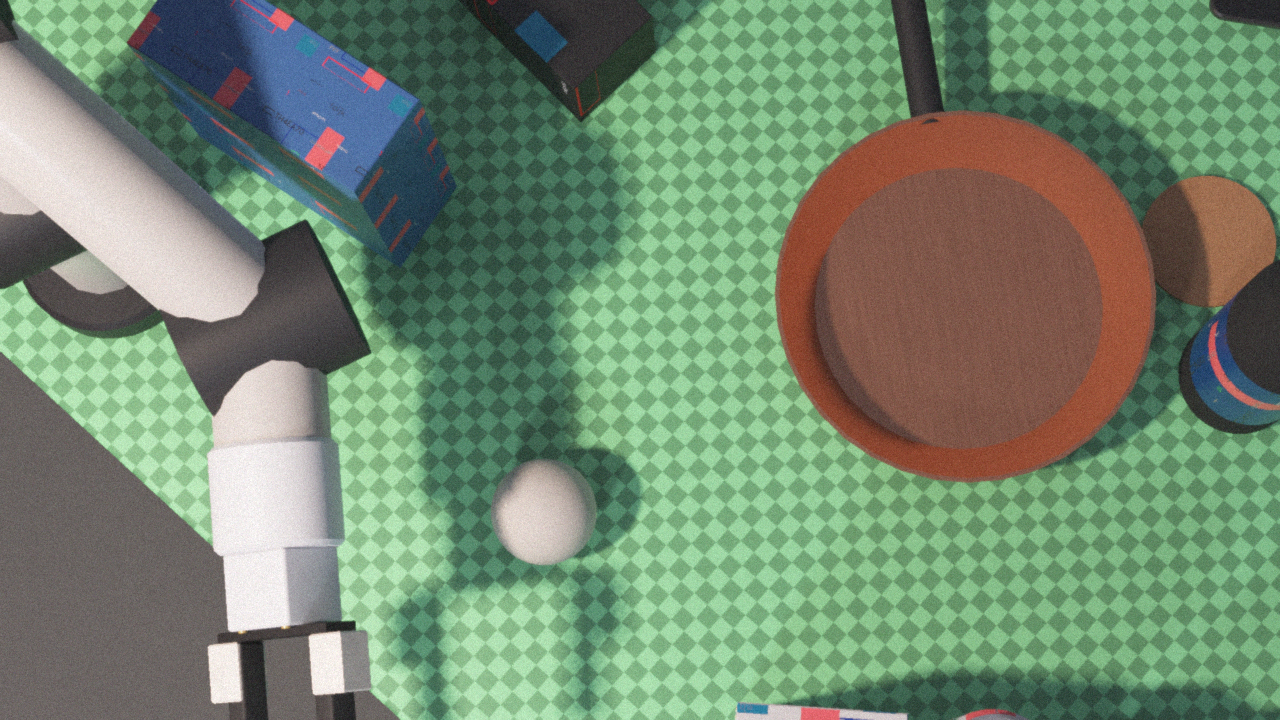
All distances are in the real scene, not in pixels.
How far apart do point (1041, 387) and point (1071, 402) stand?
0.070ft

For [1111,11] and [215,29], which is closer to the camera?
[215,29]

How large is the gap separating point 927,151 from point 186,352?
514 millimetres

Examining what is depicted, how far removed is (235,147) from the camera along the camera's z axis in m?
1.542

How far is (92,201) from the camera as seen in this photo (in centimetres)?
128.7

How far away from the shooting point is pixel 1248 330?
4.493ft

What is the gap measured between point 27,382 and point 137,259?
127.0 cm

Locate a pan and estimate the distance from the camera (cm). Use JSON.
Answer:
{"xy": [963, 288], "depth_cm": 157.1}

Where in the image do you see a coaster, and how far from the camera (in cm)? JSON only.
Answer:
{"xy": [1207, 239], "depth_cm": 157.1}

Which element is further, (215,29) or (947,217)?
(947,217)

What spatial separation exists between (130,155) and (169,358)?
1.020 ft

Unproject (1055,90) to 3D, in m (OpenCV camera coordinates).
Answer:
(0.274, -0.178, 1.596)

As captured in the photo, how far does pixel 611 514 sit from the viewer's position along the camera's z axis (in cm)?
155.6

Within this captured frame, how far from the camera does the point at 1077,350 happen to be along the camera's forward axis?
5.121ft

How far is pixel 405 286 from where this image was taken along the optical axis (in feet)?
5.206

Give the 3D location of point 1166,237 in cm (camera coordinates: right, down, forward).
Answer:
(34.2, -8.0, 157.2)

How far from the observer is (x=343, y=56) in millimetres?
1401

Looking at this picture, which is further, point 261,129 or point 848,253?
point 848,253

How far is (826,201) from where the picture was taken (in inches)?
61.34
